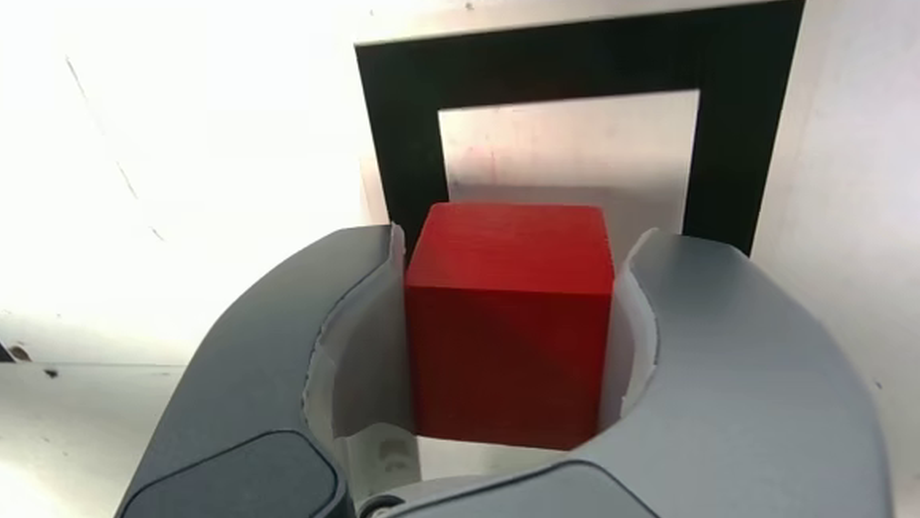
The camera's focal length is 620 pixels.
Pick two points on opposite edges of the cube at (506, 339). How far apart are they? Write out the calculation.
Actual size ≈ 5.3 cm
Endpoints: (501, 444), (513, 204)
Size in the image = √((513 - 501)² + (444 - 204)²) = 240 px
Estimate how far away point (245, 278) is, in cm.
20.2
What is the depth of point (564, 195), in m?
0.165
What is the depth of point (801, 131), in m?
0.144
